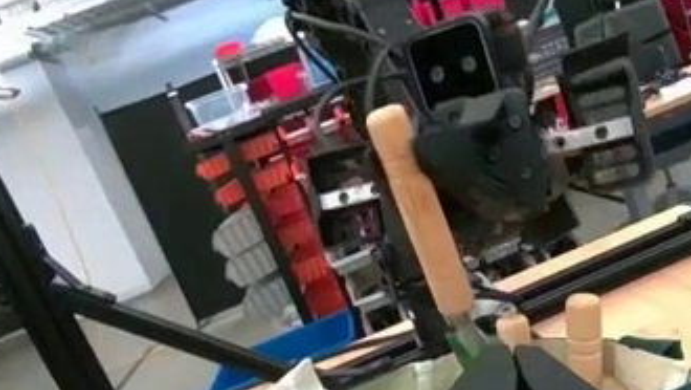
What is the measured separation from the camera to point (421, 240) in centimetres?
29.6

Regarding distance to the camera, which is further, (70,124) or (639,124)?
(70,124)

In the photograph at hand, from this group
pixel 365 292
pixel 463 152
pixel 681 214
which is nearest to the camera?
pixel 463 152

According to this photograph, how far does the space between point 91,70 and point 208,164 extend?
299.3 centimetres

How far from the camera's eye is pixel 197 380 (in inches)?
145.06

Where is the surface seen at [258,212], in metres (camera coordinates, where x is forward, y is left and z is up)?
(2.855, 0.344, -0.079)

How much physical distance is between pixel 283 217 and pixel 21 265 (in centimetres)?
216.8

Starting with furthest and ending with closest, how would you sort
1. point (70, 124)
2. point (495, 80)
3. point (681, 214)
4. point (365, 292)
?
point (70, 124)
point (365, 292)
point (681, 214)
point (495, 80)

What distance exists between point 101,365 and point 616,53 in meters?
2.044

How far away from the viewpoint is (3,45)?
5295mm

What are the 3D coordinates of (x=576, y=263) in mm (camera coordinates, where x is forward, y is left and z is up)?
(794, -284, -83)

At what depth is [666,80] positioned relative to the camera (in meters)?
2.493

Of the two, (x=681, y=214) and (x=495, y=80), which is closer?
(x=495, y=80)

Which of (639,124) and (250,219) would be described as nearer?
(639,124)

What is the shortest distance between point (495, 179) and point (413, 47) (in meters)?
0.106

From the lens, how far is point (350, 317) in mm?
2566

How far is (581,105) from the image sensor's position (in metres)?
0.321

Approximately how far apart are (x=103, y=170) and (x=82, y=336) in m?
4.991

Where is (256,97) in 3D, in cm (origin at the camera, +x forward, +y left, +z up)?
(294.9, 35.6, 40.0)

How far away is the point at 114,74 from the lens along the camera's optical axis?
547.2 cm

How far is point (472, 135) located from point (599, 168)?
0.071 m

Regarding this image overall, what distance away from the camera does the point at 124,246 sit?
5422 mm

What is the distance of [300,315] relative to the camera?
9.537 feet
